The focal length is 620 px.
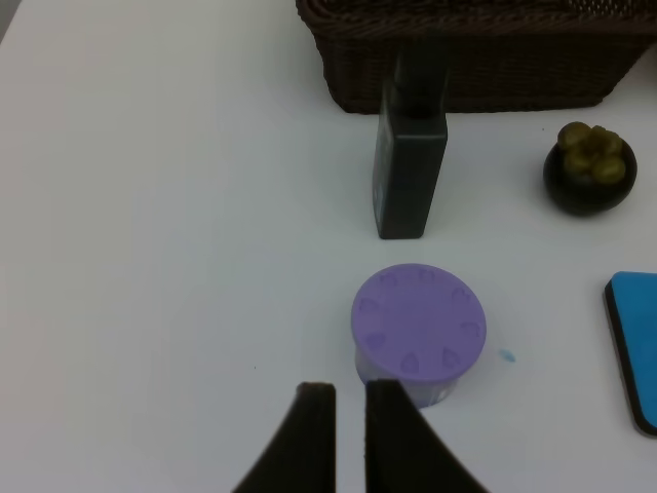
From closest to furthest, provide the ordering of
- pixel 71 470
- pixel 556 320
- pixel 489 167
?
pixel 71 470 < pixel 556 320 < pixel 489 167

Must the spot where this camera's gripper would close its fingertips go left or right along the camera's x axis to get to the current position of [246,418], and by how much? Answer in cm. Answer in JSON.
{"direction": "left", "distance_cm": 5.5}

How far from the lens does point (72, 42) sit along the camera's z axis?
573 mm

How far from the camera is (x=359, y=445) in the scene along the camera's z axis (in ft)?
1.19

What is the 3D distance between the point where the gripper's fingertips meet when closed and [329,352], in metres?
0.27

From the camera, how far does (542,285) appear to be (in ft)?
1.41

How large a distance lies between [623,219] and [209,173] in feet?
1.03

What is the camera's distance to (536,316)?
416mm

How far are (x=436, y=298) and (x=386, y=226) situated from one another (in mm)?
93

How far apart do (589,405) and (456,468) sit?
1.082ft

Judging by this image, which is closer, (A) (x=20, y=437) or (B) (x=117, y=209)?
(A) (x=20, y=437)

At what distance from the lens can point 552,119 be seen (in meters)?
0.53

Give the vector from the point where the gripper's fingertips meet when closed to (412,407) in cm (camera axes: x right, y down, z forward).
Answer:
(1.0, -0.4, -2.0)

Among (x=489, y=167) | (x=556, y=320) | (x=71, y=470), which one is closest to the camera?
(x=71, y=470)

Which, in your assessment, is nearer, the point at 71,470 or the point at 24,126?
the point at 71,470

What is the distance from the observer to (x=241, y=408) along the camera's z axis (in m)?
0.37

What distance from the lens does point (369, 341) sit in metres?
0.34

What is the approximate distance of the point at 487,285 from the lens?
43.0 centimetres

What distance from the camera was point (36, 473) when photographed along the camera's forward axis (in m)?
0.35

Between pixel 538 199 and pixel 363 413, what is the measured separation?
8.64 inches

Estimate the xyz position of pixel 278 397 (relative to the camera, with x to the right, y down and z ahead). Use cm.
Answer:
(-3.4, 8.9, 37.7)

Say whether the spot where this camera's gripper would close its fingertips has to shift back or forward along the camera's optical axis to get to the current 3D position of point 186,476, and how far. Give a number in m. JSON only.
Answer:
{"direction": "forward", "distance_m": 0.225}

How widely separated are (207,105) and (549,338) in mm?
329

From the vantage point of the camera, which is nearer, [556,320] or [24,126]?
[556,320]

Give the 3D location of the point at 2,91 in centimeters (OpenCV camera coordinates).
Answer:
(-28.0, -13.4, 53.1)

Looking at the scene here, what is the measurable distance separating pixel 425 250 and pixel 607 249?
0.13 meters

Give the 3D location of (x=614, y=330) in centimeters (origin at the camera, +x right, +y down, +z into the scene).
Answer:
(18.1, 5.1, 40.6)
